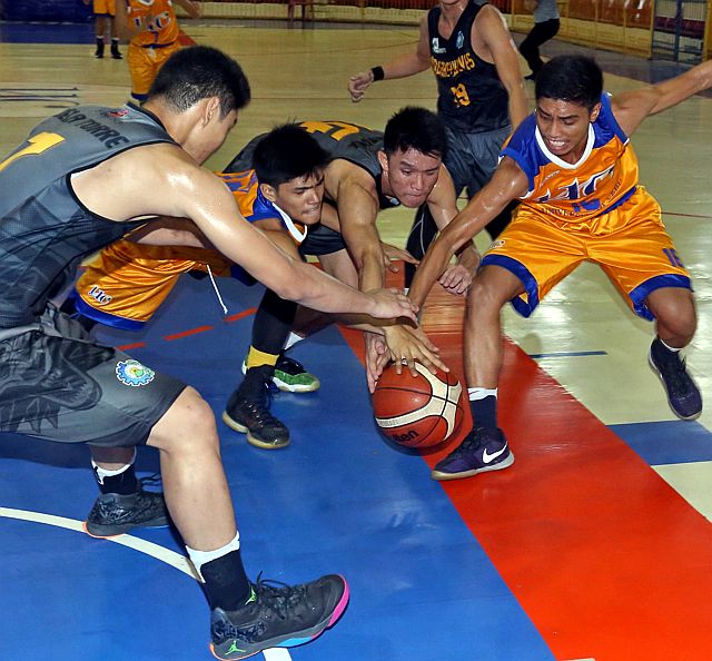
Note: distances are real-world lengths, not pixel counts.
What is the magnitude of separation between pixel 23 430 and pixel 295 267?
3.11 ft

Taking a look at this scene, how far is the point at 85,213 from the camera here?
296cm

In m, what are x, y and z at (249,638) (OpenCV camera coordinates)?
(-0.33, 0.96, 3.27)

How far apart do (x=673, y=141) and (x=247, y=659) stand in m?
10.2

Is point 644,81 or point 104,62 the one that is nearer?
point 644,81

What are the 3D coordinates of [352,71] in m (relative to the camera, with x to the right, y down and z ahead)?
(-0.07, -4.64, 18.69)

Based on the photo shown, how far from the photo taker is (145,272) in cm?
485

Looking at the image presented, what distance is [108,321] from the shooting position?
507cm

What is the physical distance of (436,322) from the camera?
632 centimetres

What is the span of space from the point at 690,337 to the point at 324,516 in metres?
1.99

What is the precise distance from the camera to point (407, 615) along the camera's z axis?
3.47 meters

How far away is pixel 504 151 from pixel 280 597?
229 centimetres

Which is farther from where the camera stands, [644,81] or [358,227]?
[644,81]

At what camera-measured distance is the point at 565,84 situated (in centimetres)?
434

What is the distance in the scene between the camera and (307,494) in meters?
4.32

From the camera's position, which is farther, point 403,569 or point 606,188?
point 606,188

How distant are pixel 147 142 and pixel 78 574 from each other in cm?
162

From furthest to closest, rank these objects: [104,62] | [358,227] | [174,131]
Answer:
1. [104,62]
2. [358,227]
3. [174,131]

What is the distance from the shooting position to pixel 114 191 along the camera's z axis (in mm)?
2941

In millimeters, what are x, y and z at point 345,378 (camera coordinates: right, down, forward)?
(-56, 258, 5566)

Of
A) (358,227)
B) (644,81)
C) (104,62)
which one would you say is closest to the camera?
(358,227)

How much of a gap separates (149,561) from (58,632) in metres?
0.50

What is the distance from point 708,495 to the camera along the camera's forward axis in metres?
4.27
